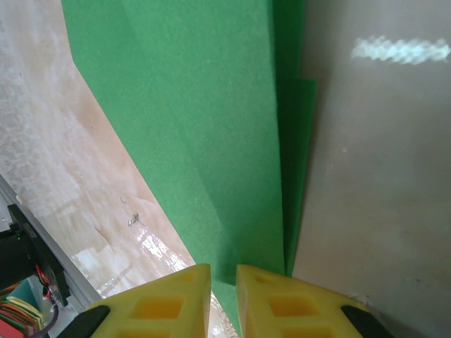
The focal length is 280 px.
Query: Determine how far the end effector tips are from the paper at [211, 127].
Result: ~0.051 m
